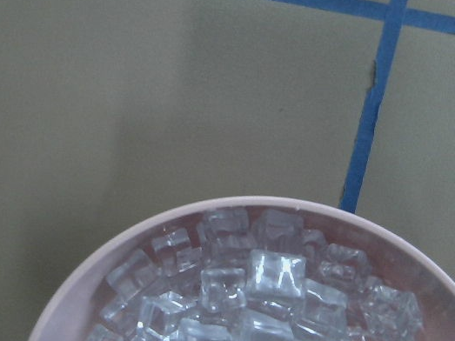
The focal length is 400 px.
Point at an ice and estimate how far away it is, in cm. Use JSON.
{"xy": [224, 284], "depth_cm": 19.1}
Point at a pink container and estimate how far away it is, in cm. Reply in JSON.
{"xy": [405, 268], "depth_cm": 17.1}
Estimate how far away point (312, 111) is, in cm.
24.7
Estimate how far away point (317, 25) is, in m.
0.243
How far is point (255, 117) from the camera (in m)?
0.249
